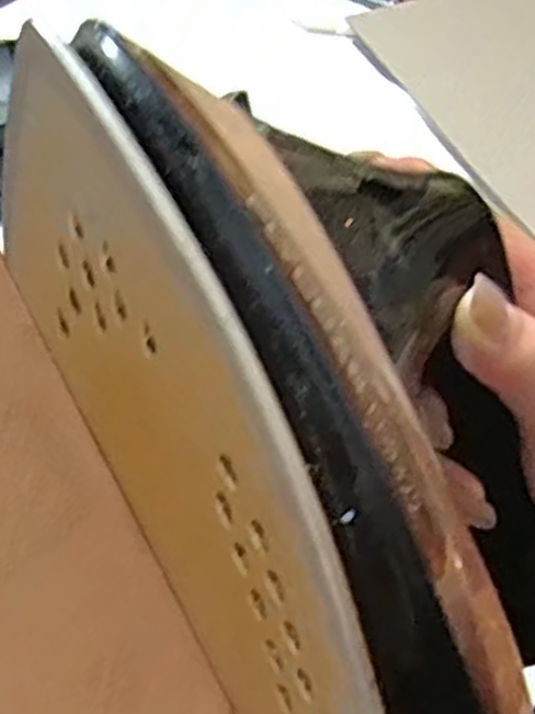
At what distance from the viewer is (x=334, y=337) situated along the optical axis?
6.17 inches

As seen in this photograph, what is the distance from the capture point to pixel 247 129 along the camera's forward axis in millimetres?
169

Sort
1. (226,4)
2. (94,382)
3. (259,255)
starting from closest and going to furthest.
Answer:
(259,255) → (94,382) → (226,4)

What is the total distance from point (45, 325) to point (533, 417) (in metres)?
0.135

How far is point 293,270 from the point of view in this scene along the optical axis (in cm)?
15.5

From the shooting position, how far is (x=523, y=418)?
0.244 metres

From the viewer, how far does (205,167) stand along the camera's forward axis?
147 mm

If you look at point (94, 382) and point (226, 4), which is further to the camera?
point (226, 4)

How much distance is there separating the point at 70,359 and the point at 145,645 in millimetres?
62

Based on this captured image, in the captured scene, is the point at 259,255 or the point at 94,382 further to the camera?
the point at 94,382

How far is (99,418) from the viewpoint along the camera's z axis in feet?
0.614

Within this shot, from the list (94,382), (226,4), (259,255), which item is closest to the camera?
(259,255)

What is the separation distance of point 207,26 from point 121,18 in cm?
9.0

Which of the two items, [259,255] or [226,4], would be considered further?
[226,4]

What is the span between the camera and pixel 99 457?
0.185 m

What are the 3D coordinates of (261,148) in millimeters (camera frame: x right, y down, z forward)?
(-1, -42, 169)

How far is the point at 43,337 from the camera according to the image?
18.5 cm

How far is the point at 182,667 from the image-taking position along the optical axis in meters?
0.184

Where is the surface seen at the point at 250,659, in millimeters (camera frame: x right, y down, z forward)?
(-4, 66, 192)

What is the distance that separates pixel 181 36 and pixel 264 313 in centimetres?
78.8

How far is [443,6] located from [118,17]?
322 millimetres

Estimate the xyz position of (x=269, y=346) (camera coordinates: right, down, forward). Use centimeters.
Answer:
(0.0, -0.2, 14.8)
